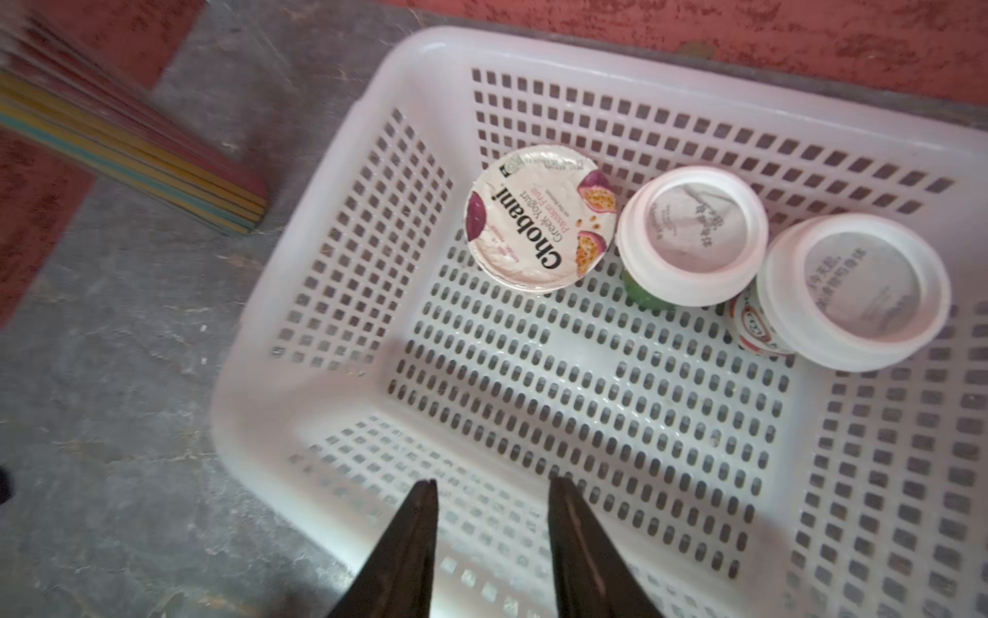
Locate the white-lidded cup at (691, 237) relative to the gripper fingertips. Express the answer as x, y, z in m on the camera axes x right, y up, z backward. (0.110, 0.084, -0.092)
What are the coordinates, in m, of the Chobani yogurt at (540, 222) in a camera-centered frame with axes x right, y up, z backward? (0.034, 0.048, -0.222)
